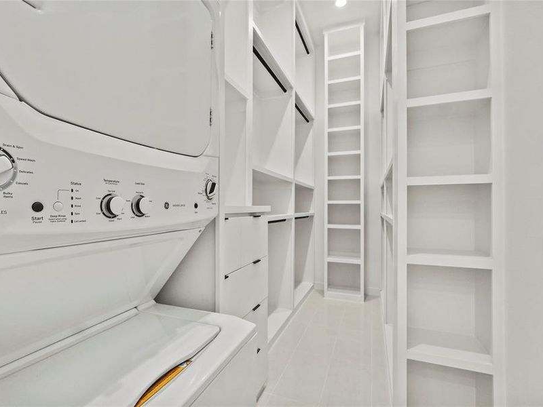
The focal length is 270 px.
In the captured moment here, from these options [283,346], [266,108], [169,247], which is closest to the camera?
[169,247]

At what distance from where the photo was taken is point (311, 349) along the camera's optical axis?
1883mm

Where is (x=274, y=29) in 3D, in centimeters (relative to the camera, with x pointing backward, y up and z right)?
(-253, 166, 2)

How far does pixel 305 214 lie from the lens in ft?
9.29

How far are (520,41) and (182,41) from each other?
1.13 m

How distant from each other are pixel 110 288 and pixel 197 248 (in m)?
0.34

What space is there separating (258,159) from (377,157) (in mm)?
1456

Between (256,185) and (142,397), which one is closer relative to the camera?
(142,397)

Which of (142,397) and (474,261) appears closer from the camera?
(142,397)

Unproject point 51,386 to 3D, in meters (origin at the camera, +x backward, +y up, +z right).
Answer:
(-0.50, -0.36, -0.43)

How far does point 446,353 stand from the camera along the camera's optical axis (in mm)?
1181

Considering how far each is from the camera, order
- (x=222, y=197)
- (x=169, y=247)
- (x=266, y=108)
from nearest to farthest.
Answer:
(x=169, y=247) < (x=222, y=197) < (x=266, y=108)

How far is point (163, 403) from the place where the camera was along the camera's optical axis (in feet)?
1.53

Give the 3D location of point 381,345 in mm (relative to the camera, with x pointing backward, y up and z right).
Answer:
(-1955, -1026, 790)

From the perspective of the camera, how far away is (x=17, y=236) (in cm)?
39

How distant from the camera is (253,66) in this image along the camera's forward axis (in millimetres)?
2169

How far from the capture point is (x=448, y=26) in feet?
3.87

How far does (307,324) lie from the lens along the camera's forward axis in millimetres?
2293

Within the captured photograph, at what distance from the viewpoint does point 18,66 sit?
0.38m

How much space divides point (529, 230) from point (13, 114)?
141cm

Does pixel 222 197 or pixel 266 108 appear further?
pixel 266 108

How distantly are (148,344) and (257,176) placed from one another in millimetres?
1676

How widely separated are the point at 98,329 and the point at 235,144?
4.18 feet
